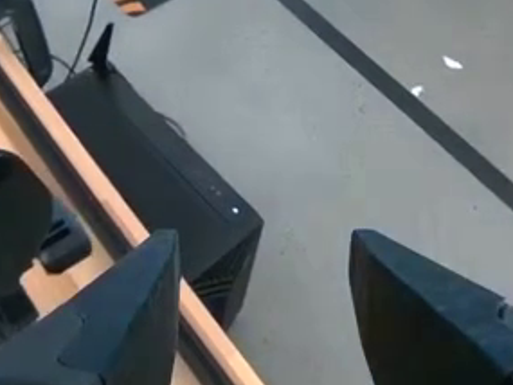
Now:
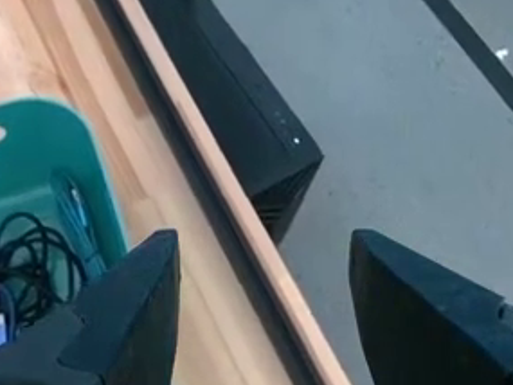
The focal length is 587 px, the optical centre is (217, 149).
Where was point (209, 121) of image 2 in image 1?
[146, 205]
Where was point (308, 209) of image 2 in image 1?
[259, 276]
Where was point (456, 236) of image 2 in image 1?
hidden
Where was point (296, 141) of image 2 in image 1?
[234, 211]
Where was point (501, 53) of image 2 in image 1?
[416, 90]
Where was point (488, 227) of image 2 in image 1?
[437, 258]
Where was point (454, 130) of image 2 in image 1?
[387, 170]
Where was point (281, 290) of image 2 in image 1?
[232, 370]
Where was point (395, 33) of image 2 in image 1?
[315, 87]
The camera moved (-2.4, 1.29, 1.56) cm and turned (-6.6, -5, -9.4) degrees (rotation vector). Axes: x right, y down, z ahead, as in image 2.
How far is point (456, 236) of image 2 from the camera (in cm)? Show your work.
Match in image 1: hidden, so can't triangulate
Estimated depth ≈ 139.6 cm
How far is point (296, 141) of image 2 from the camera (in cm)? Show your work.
Match in image 1: (234, 211)
Lens distortion: small
Without the rotation = (234, 211) rotated by (6.6, 5, 9.4) degrees = (280, 150)
Disparity in x = 280 - 296 = -16 px
Pixels from centre = 280 - 217 = 63 px
Depth = (focal length · move right - pixels from centre · move ahead) / disparity = (587 · (-2.4) - 63 · 1.56) / (-16) = (-1408.8 - 98.28) / (-16) = -1507.08 / (-16) = 94.2 cm
